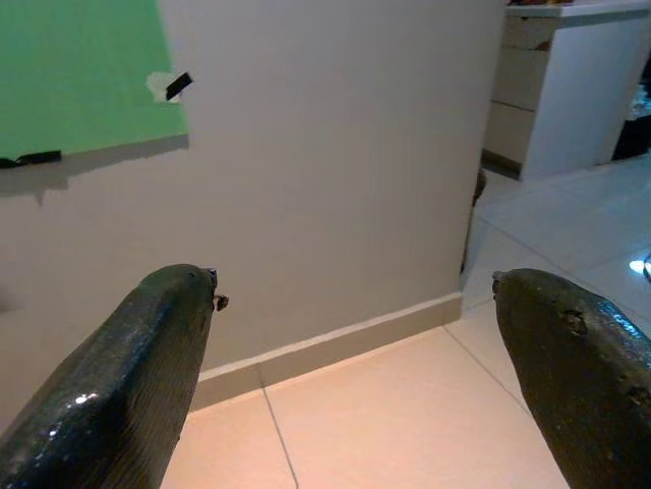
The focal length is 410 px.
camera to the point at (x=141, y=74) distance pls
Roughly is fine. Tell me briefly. From where the picture was taken, the point at (x=141, y=74) is about 64 cm away.
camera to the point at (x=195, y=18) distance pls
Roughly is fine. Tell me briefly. From where the picture was taken, the point at (x=195, y=18) is about 63 cm away.
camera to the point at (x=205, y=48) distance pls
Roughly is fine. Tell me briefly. From where the picture was taken, the point at (x=205, y=48) is about 66 cm away.
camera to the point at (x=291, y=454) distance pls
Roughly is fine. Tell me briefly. From where the picture was taken, the point at (x=291, y=454) is about 90 cm away.
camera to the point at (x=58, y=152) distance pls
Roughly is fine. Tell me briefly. From where the picture was taken, the point at (x=58, y=152) is about 65 cm away.
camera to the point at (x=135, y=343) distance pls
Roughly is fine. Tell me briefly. From where the picture was taken, the point at (x=135, y=343) is about 6 cm away.
